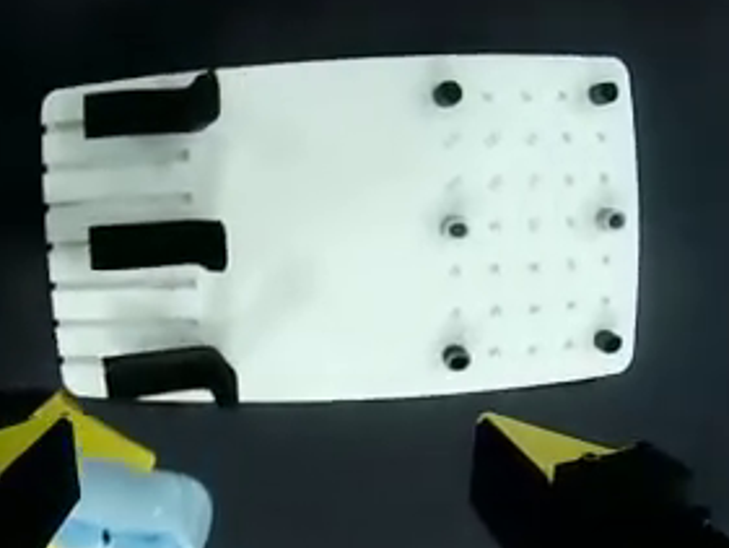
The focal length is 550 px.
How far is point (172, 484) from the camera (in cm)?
13.1
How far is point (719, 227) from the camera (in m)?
0.237
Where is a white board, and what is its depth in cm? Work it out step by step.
Location: (335, 172)
Edge pixels: (335, 60), (351, 398)
Size in the image = sqrt((351 - 335)**2 + (398 - 60)**2) = 338 px
Physical size ~ 15.9 cm
Distance = focal length * physical size / size in the image = 550 * 15.9 / 338 = 25.9 cm
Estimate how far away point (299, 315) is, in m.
0.254
